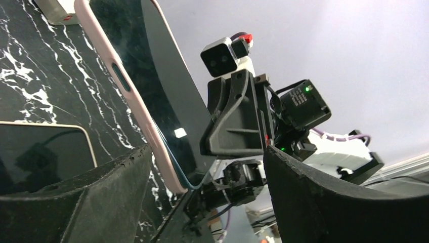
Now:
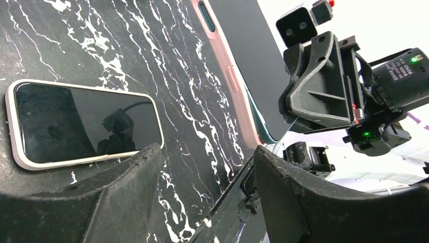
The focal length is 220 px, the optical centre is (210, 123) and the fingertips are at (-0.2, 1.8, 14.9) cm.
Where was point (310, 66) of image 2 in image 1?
[229, 103]
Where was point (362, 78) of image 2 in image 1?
[273, 107]
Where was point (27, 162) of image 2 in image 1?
out of view
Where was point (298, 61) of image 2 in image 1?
[220, 94]
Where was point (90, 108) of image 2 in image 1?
[6, 144]
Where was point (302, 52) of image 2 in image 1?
[224, 85]
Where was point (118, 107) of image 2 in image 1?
[36, 141]
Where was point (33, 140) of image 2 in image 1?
out of view
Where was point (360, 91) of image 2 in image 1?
[271, 121]
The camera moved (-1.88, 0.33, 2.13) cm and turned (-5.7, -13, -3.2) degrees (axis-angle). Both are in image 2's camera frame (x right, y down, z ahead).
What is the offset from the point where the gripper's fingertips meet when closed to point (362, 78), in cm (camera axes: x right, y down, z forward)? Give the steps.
Match in image 1: (273, 107)
Lens distortion: small
With the camera's turn undone = (273, 107) rotated by (5.7, 13, 3.2) degrees = (335, 87)
Shift in x = 335 - 362 = -27 px
Pixels from centre = 335 - 210 = 125 px
Depth = (focal length × move right - pixels from centre × move ahead) / shift = (220 × (-1.88) - 125 × 2.13) / (-27) = (-413.6 - 266.25) / (-27) = -679.85 / (-27) = 25.2 cm
Right of the camera ≈ 17.8 cm
Down from the camera ≈ -5.2 cm
Offset = (right, down, depth) - fingertips = (17.8, -5.2, 25.2) - (-0.2, 1.8, 14.9) = (18.0, -7.0, 10.3) cm
Is that point where the fingertips would close? no
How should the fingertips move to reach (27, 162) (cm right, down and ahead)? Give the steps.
Match in image 1: out of view, so can't triangulate
Depth by eye ≈ 15.9 cm
Right of the camera ≈ -13.5 cm
Down from the camera ≈ 2.8 cm
Offset = (right, down, depth) - fingertips = (-13.5, 2.8, 15.9) - (-0.2, 1.8, 14.9) = (-13.3, 1.0, 1.0) cm
Is that point where the fingertips would close? no
